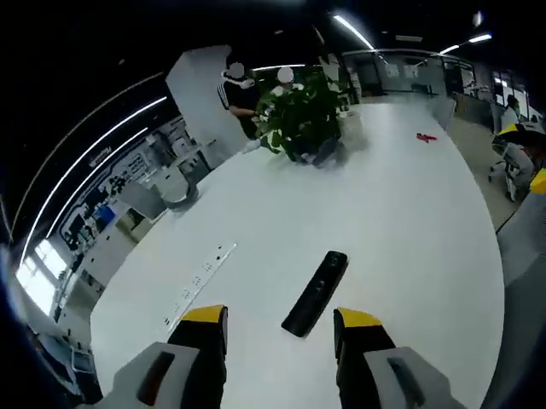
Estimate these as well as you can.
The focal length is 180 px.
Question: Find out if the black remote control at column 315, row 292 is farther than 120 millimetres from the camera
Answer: yes

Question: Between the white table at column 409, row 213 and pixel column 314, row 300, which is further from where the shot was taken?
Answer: the white table at column 409, row 213

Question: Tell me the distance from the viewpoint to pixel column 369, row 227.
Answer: 324 millimetres

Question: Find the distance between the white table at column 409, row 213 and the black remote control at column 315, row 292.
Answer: 251 millimetres

